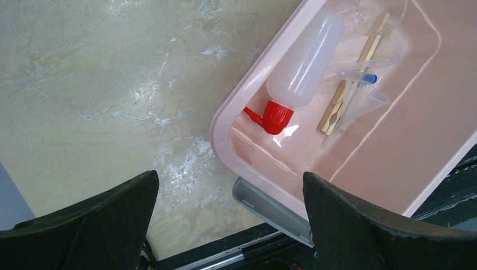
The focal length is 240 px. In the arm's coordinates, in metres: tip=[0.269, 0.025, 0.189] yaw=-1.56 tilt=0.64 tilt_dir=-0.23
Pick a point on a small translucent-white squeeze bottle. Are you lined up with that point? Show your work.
Small translucent-white squeeze bottle: pixel (292, 82)
Going straight down, the gripper lands at: (223, 158)
Offset right in the picture ≈ 0.089 m
Offset up in the picture ≈ 0.056 m
Picture right, in the arm's axes = (cos(yaw), sin(yaw)) = (cos(-1.56), sin(-1.56)) = (0.011, -1.000)
Picture up, in the arm's axes = (-sin(yaw), cos(yaw)) = (1.000, 0.011)
Move = offset right · picture right + offset up · picture up = 0.089 · (0.011, -1.000) + 0.056 · (1.000, 0.011) = (0.057, -0.088) m
Target = tip + move = (0.269, 0.025) + (0.057, -0.088) = (0.326, -0.063) m
Length of the move = √(0.057² + (-0.088)²) = 0.105 m
Lined up (within 0.02 m)? 0.105 ≥ 0.02, so no
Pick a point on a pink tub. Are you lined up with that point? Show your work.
Pink tub: pixel (388, 160)
Going straight down, the gripper lands at: (223, 158)
Offset right in the picture ≈ 0.201 m
Offset up in the picture ≈ -0.032 m
Picture right, in the arm's axes = (cos(yaw), sin(yaw)) = (cos(-1.56), sin(-1.56)) = (0.011, -1.000)
Picture up, in the arm's axes = (-sin(yaw), cos(yaw)) = (1.000, 0.011)
Move = offset right · picture right + offset up · picture up = 0.201 · (0.011, -1.000) + (-0.032) · (1.000, 0.011) = (-0.030, -0.201) m
Target = tip + move = (0.269, 0.025) + (-0.030, -0.201) = (0.239, -0.176) m
Length of the move = √((-0.030)² + (-0.201)²) = 0.203 m
Lined up (within 0.02 m)? 0.203 ≥ 0.02, so no
